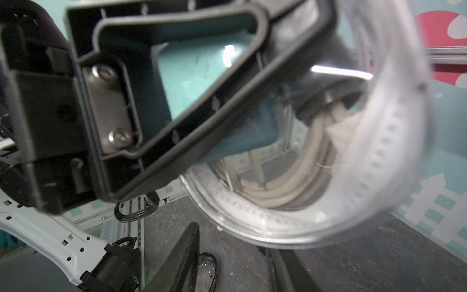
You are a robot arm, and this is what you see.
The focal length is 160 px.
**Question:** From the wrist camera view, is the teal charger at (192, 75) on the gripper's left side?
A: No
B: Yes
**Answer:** B

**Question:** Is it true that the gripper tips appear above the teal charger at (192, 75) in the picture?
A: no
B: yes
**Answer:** A

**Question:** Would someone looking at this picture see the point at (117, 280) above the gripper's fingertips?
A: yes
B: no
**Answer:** B

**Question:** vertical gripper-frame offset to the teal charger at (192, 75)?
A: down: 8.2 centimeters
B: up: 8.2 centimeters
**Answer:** B

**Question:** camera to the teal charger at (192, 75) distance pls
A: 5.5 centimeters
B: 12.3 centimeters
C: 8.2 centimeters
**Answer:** A

